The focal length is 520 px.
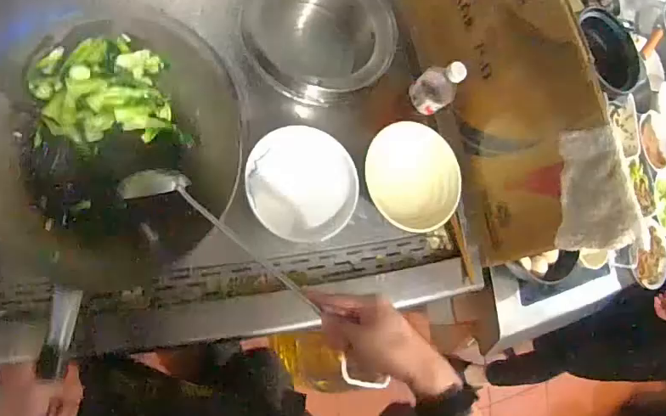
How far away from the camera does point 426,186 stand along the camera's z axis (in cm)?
95.2

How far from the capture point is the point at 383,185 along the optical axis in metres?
0.91

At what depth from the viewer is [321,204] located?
903mm

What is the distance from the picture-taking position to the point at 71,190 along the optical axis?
72.7 centimetres

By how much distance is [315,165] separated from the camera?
895 millimetres
